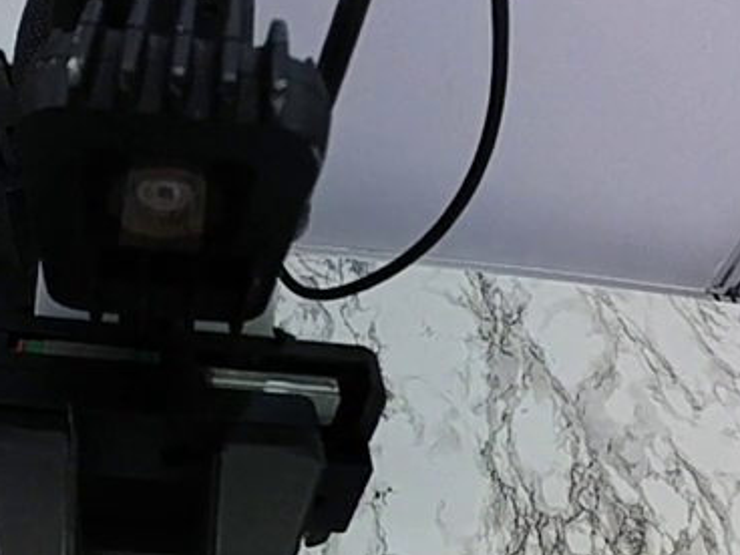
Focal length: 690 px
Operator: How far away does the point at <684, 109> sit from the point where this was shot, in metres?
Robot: around 0.664 m
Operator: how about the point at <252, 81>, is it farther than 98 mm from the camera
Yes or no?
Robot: no
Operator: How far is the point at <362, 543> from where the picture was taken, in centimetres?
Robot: around 42.9 cm
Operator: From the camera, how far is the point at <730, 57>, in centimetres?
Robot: around 62.8 cm
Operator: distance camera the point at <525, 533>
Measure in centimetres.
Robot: around 46.0 cm
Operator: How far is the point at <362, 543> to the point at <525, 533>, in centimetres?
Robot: around 12.0 cm
